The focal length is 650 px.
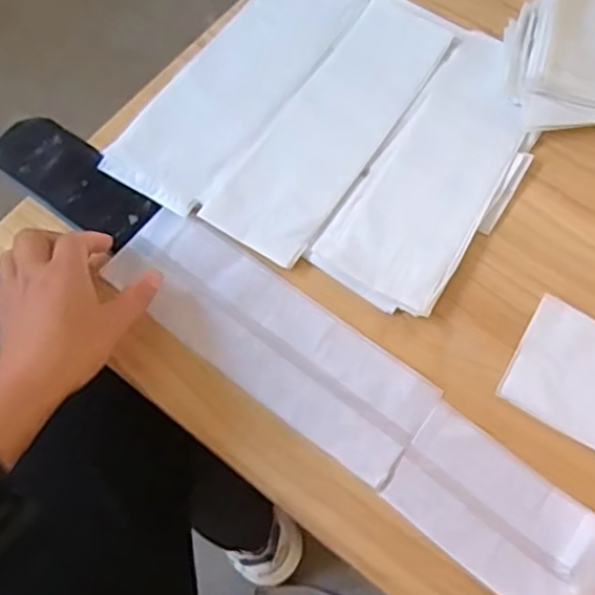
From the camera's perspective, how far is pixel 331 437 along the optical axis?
1.438ft

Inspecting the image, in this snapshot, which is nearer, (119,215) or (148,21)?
(119,215)

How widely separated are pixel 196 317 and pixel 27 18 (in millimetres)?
1080

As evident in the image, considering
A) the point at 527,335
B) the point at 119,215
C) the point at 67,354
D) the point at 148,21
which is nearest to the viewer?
the point at 67,354

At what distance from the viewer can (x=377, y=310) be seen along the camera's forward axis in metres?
0.46

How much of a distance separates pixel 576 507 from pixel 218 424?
0.23 m

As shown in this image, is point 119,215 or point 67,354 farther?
point 119,215

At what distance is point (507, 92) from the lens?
50.3 cm

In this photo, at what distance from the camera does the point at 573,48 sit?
483 mm

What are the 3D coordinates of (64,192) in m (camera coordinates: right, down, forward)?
(-0.183, -0.084, 0.528)

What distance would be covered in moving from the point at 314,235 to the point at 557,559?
264 millimetres

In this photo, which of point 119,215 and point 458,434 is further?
point 119,215

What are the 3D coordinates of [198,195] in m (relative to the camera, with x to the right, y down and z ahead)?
(-0.074, -0.077, 0.496)

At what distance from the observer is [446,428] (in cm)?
43.4

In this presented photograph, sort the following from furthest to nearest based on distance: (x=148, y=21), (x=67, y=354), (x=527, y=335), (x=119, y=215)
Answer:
1. (x=148, y=21)
2. (x=119, y=215)
3. (x=527, y=335)
4. (x=67, y=354)

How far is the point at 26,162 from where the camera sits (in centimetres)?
53.8

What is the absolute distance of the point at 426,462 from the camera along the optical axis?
42.7 centimetres

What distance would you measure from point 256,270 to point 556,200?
0.774 ft

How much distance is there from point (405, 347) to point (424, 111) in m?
0.20

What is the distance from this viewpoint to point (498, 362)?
1.457ft

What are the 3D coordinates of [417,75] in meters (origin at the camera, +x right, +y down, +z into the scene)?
(0.100, -0.186, 0.526)

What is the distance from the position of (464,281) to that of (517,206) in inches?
3.00

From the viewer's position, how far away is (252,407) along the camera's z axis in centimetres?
44.5
